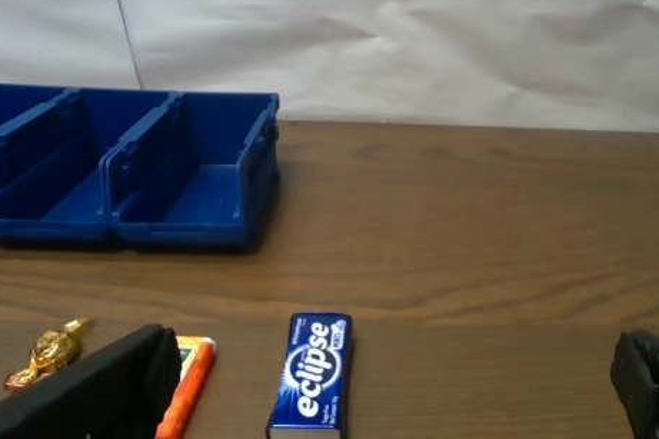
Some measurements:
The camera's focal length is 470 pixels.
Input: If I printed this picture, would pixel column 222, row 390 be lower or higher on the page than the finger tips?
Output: Lower
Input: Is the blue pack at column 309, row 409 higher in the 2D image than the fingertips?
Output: No
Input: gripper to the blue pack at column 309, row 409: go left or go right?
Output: Left
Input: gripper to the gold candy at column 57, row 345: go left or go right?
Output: Left
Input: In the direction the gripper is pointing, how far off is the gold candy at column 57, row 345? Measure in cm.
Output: 12.1 centimetres
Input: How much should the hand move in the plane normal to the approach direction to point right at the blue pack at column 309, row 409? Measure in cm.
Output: 4.8 centimetres to the left, 13.8 centimetres down
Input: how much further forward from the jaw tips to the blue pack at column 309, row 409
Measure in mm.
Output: 80 millimetres
